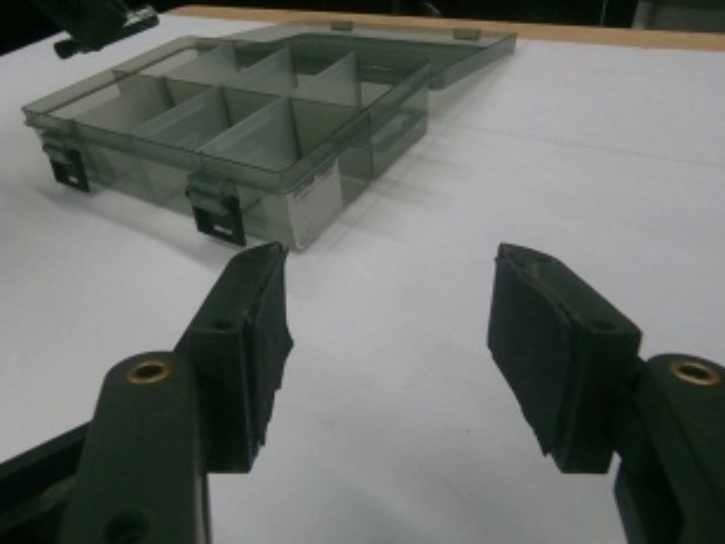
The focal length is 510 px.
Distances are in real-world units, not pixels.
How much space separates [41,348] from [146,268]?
5.3cm

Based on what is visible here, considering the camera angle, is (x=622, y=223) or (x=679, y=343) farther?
(x=622, y=223)

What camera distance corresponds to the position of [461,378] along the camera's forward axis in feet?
0.551

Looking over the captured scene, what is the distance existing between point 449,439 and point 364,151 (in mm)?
139

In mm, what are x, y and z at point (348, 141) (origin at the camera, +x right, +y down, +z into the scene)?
(-6, -56, 220)

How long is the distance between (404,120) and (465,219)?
0.066m

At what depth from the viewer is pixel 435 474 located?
14.4cm

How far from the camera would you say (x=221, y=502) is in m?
0.142

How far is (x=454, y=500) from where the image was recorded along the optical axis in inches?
5.46

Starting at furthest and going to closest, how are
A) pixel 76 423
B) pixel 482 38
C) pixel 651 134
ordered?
pixel 482 38
pixel 651 134
pixel 76 423

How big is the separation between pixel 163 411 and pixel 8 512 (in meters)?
0.022

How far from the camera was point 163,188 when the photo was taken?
0.820ft

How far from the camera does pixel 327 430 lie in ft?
0.517

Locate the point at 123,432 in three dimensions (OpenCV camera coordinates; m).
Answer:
(-0.029, 0.019, 0.060)

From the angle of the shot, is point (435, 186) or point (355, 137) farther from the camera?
point (435, 186)

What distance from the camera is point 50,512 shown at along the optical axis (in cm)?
6.2

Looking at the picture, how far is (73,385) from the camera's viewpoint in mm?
179
